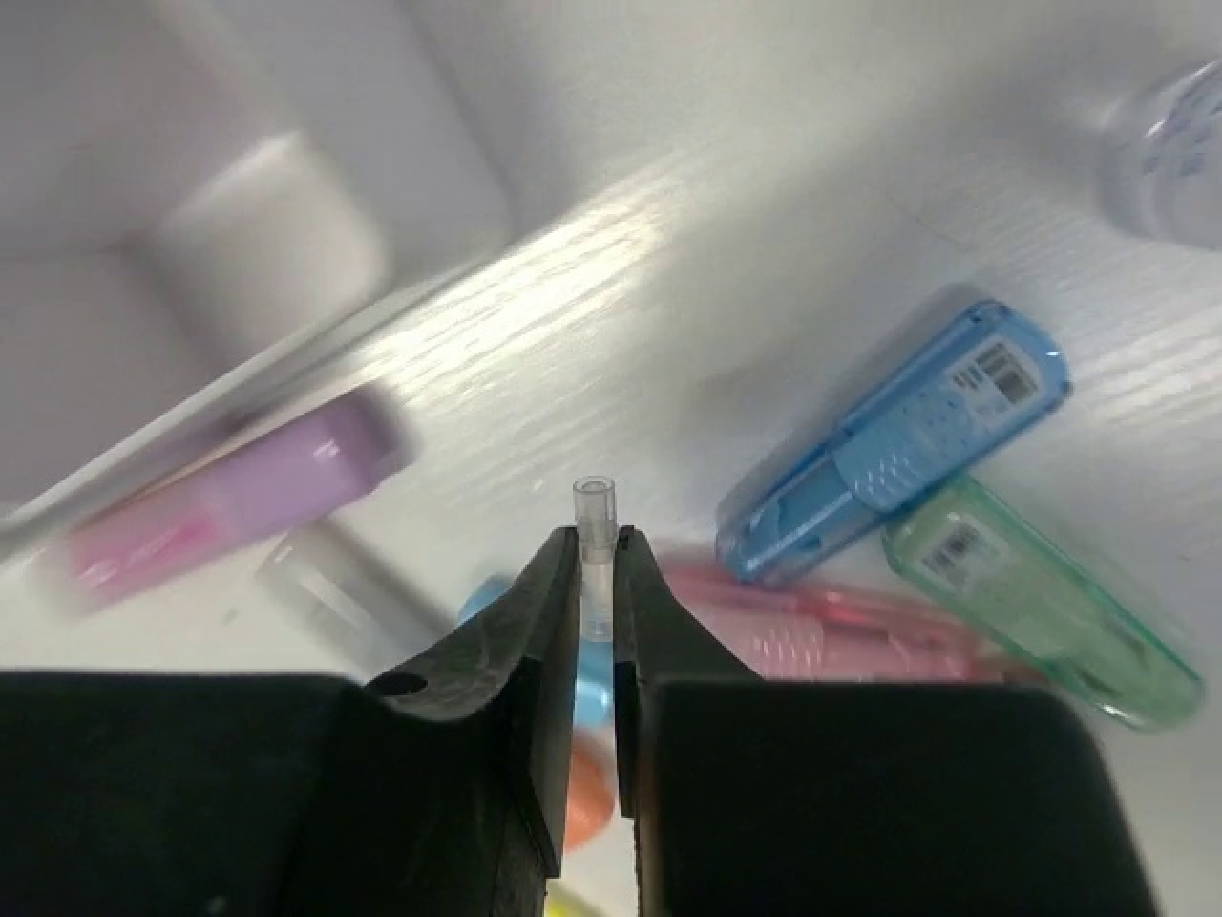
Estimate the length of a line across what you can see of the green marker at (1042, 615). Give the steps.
Real size ≈ 2.5 cm
Edges: (1015, 654), (1080, 564)
Size in pixels = sqrt((1080 - 1015)^2 + (654 - 564)^2) = 111 px
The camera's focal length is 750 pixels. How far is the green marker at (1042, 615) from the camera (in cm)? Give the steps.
Depth = focal length * real size / size in pixels = 750 * 2.5 / 111 = 16.9 cm
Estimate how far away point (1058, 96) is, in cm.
14.3
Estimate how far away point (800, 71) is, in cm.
14.8
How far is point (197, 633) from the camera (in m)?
0.22
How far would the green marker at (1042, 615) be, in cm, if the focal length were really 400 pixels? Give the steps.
Depth = focal length * real size / size in pixels = 400 * 2.5 / 111 = 9.0 cm
